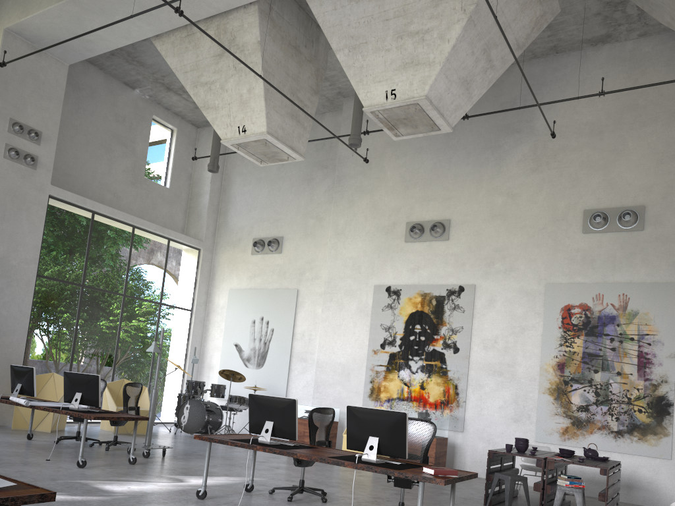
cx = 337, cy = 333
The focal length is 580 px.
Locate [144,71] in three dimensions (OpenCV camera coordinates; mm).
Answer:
(-4667, -6346, 14016)

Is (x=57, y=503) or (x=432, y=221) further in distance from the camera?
(x=432, y=221)

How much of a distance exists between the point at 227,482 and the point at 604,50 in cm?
1056

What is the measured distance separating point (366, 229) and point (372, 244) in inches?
16.1

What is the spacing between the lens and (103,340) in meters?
30.5

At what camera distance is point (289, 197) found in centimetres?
1539

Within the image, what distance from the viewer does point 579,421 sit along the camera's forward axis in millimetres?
10509

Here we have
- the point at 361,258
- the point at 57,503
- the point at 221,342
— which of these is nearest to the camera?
the point at 57,503

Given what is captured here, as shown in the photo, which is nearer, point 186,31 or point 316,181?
point 186,31

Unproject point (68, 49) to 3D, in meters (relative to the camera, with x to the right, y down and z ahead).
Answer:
(-5.56, -5.88, 11.96)

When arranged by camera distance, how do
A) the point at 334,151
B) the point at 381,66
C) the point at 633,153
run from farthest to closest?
the point at 334,151, the point at 633,153, the point at 381,66

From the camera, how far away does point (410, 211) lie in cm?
1292

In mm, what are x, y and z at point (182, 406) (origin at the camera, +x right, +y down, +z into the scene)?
(-3540, 1681, 13261)

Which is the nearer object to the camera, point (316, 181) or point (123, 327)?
point (316, 181)

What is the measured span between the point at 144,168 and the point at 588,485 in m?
13.0

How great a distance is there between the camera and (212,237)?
16.5m

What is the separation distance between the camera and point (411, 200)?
1294 centimetres

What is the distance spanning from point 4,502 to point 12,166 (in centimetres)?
1088

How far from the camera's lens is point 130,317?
32911 millimetres

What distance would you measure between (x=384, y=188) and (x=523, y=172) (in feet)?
10.3

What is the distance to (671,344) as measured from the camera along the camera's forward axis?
9.91 meters

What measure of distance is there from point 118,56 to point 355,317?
8205mm

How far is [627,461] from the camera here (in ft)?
32.9
